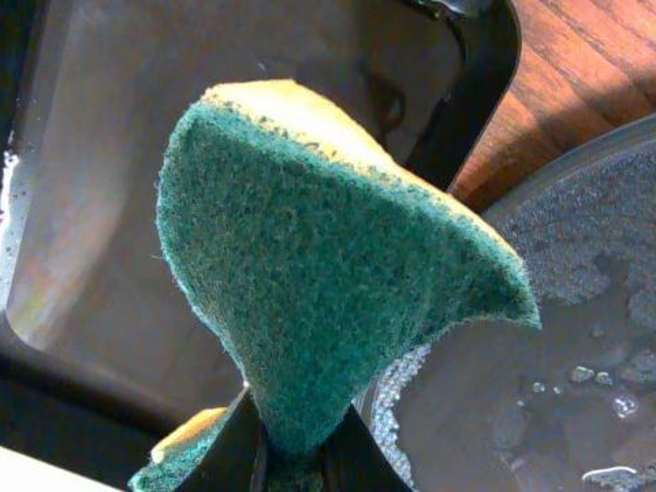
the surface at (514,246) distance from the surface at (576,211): 3.1 centimeters.
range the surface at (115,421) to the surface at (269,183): 24.4 centimeters.
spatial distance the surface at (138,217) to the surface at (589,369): 24.3 centimeters.
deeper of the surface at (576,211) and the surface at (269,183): The surface at (576,211).
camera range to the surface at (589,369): 23.9 centimeters.
